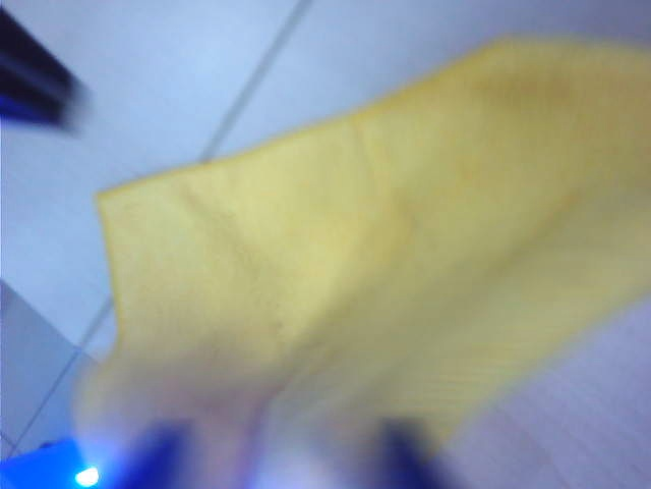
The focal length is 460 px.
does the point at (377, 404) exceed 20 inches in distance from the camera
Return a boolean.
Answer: false
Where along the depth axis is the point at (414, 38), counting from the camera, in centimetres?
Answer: It's 22.1 centimetres away.
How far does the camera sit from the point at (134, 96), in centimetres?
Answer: I'd say 25.2 centimetres.
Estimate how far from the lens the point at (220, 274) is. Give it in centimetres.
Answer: About 22.6 centimetres from the camera.
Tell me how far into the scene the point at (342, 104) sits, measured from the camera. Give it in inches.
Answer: Estimated at 8.9 inches.
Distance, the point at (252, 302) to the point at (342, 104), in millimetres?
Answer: About 105 millimetres.
